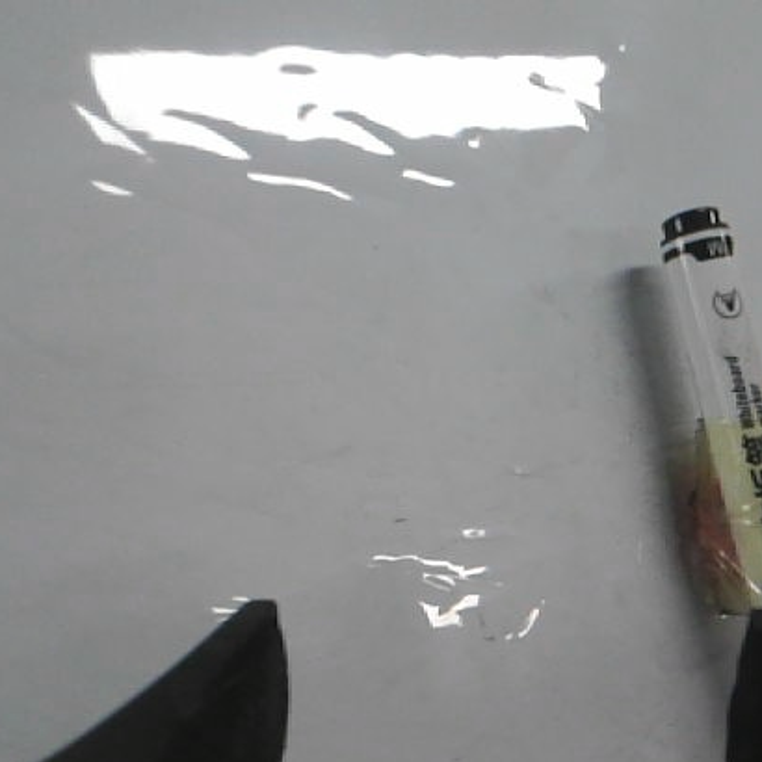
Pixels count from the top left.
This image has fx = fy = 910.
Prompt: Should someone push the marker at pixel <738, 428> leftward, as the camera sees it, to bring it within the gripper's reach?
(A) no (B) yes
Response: B

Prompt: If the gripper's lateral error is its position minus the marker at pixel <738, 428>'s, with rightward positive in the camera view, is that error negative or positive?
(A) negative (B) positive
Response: A

